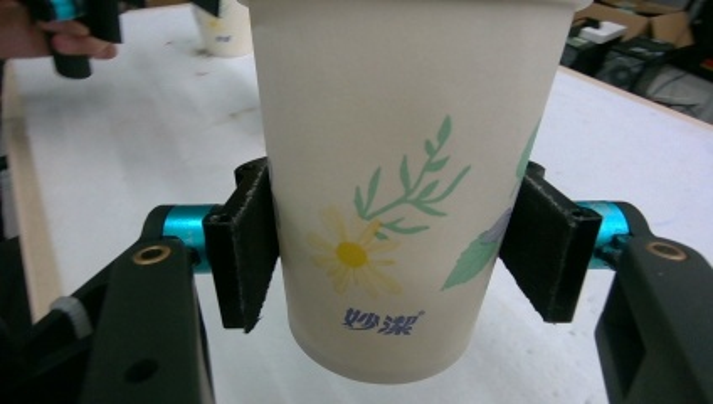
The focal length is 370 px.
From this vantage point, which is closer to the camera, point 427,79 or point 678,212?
point 427,79

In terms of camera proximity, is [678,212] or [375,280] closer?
[375,280]

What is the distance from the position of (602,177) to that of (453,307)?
0.255 meters

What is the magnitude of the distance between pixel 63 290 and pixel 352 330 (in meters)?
0.173

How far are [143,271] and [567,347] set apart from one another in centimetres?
18.9

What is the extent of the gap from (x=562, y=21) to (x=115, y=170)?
277 mm

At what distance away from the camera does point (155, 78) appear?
35.3cm

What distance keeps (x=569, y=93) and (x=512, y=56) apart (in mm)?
391

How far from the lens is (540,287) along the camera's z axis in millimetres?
82

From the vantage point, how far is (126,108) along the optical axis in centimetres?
31.1

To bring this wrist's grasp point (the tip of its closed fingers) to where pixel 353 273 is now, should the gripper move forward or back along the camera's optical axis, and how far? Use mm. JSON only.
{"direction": "back", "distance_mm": 30}

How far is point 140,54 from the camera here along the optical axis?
15.42 inches

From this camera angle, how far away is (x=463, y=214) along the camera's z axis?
7.6cm

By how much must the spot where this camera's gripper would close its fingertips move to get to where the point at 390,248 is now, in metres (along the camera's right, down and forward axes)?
(-0.001, 0.003, -0.034)

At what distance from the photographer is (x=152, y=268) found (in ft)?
0.213

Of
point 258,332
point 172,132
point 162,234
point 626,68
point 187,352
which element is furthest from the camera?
point 626,68

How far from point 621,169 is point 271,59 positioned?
1.036 feet

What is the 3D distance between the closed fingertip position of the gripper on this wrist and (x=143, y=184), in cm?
20.0

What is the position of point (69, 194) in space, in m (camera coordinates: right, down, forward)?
(-0.183, -0.004, 0.232)

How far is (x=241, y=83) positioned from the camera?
356 millimetres

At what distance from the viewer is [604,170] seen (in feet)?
0.939

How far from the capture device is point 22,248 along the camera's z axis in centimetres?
20.1

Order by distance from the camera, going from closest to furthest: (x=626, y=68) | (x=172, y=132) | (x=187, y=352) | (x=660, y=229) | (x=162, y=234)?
(x=187, y=352) < (x=162, y=234) < (x=660, y=229) < (x=172, y=132) < (x=626, y=68)

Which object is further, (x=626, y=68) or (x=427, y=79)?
(x=626, y=68)

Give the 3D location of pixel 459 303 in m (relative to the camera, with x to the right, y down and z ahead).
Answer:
(0.026, 0.025, 0.091)

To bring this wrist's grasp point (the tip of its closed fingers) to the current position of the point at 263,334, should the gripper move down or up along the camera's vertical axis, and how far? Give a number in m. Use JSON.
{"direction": "down", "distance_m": 0.056}

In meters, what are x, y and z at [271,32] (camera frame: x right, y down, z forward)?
(-0.015, -0.031, 0.066)
